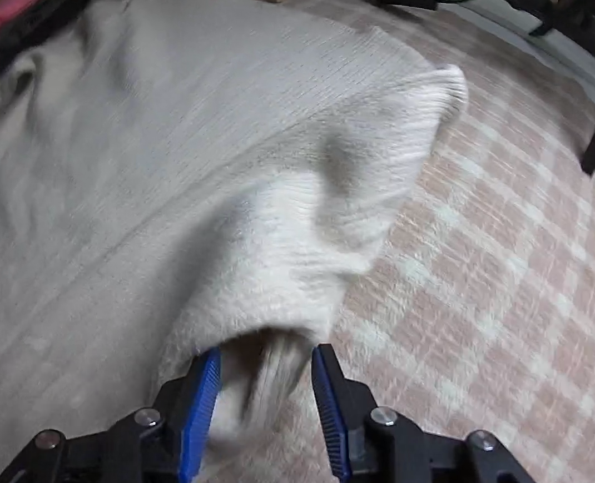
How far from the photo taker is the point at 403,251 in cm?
15.0

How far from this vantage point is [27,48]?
249mm

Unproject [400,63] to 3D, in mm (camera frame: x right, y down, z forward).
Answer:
(72, -121, 202)

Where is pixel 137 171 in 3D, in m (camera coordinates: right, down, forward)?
(-0.087, -0.040, 0.171)

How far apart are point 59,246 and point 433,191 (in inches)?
7.89

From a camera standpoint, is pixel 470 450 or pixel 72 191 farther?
pixel 72 191

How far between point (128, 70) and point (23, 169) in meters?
0.107

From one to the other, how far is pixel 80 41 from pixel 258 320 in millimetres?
314

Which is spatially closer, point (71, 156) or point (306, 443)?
point (306, 443)

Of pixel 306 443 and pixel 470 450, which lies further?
pixel 306 443

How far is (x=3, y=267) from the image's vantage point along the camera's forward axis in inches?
5.96

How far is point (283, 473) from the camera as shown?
0.112 metres

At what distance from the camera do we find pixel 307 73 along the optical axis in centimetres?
19.8

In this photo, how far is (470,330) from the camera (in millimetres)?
133

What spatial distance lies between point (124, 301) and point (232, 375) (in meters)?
0.064

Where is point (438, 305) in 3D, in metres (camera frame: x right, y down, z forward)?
(0.062, 0.027, 0.138)

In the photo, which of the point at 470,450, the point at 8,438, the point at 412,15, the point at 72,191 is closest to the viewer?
the point at 470,450

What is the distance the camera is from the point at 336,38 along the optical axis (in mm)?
217

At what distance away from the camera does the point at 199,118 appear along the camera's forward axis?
0.184 meters

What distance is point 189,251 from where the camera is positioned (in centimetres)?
15.1

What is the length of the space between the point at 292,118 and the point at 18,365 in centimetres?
20.4

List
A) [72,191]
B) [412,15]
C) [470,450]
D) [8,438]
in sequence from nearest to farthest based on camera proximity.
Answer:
[470,450] → [8,438] → [72,191] → [412,15]

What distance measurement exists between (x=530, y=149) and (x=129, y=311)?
0.806 feet
